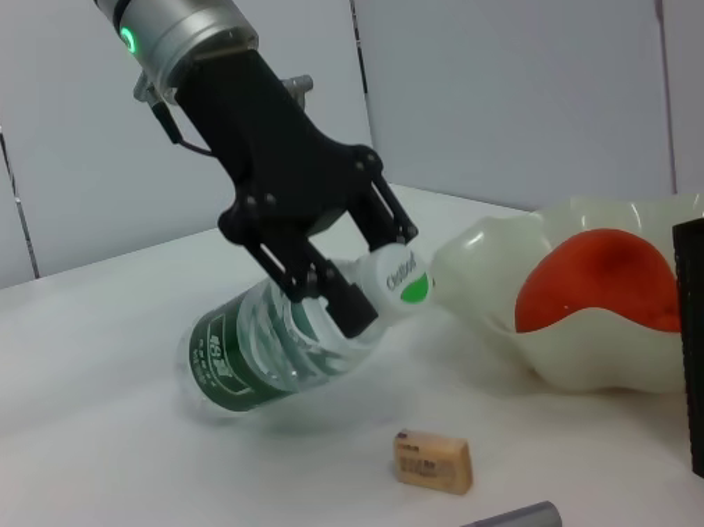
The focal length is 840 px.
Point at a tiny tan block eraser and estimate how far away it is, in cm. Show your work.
Position in the image: (430, 460)
Endpoints: (395, 455), (471, 469)
Size in the image = sqrt((471 - 395)**2 + (469 - 455)**2) = 77 px
Physical size ~ 3.3 cm
Depth = focal length * physical size / size in the image = 840 * 3.3 / 77 = 36.0 cm
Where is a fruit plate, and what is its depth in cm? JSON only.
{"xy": [594, 349], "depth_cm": 40.2}
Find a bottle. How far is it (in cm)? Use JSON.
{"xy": [260, 349], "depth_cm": 41.3}
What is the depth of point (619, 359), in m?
0.400
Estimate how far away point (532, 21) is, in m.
0.712
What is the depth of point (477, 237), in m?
0.560
